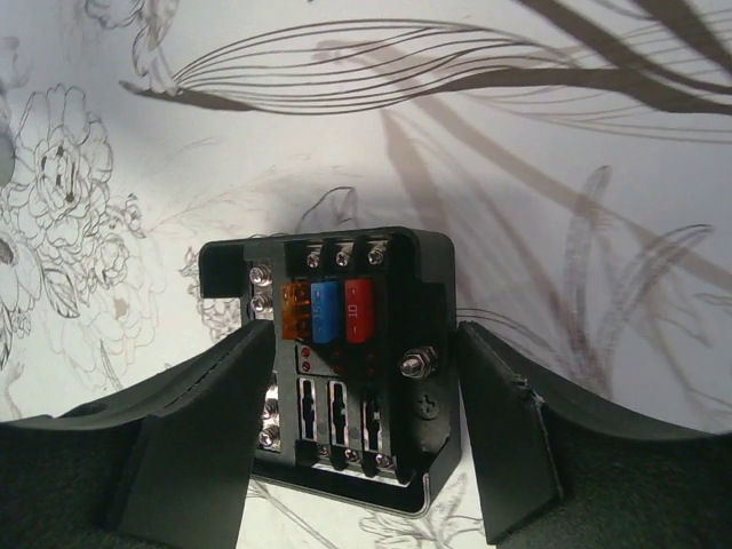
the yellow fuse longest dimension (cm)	2
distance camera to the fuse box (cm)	14
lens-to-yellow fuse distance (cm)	15
